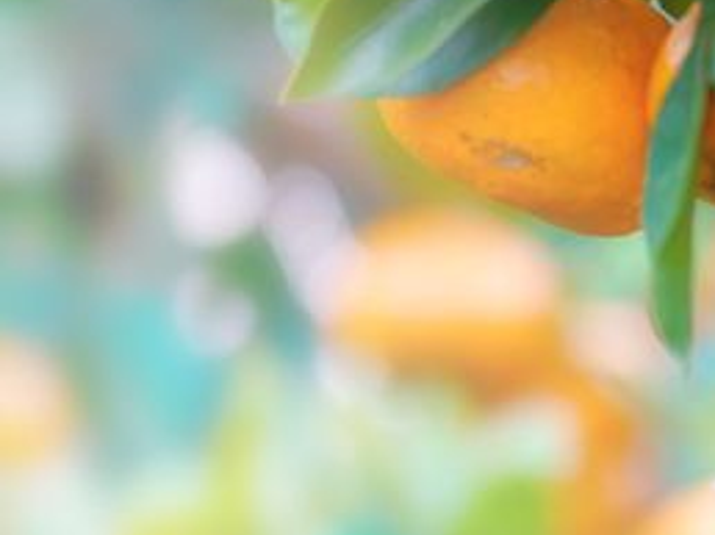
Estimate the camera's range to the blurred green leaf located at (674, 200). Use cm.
57.6 cm
